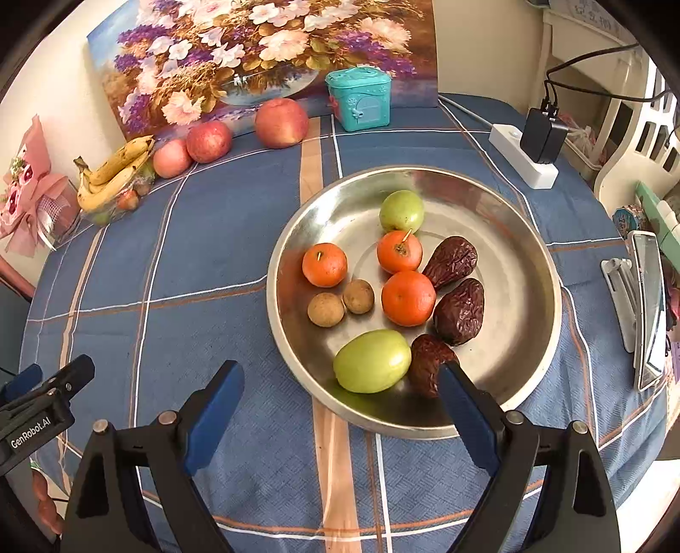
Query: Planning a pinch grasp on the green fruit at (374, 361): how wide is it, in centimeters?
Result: approximately 4.9 centimetres
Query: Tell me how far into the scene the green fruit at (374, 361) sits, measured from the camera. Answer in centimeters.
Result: approximately 15.1 centimetres
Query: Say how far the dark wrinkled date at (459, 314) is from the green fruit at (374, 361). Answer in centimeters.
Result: approximately 6.5 centimetres
